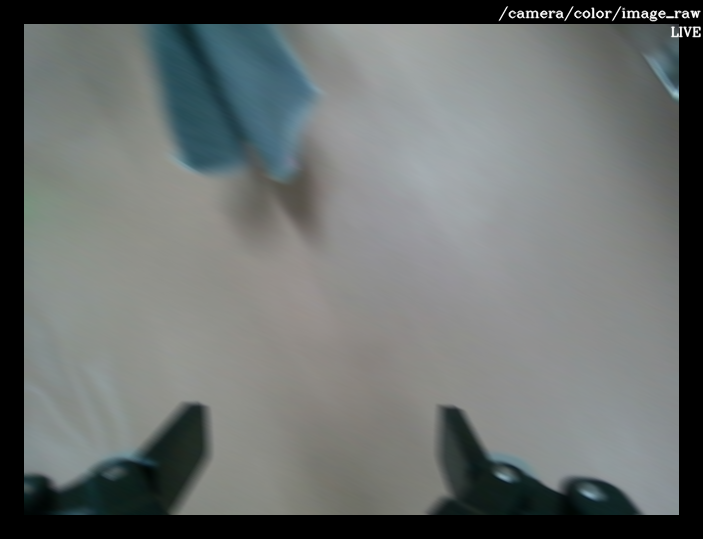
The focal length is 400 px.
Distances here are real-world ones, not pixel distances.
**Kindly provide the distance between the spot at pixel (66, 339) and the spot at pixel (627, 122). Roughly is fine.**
About 83 cm

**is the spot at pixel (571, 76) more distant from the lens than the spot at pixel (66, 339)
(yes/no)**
No

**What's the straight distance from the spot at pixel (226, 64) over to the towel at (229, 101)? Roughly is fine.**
About 4 cm

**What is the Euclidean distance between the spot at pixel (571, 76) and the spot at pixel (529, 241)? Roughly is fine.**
About 21 cm

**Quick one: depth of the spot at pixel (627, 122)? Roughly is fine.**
About 48 cm

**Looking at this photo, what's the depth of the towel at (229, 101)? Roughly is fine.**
About 42 cm

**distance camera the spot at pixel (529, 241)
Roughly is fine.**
About 49 cm

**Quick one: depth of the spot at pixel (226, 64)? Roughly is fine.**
About 39 cm

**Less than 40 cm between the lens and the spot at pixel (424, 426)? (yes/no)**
No

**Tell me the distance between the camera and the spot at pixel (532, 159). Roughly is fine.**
About 49 cm

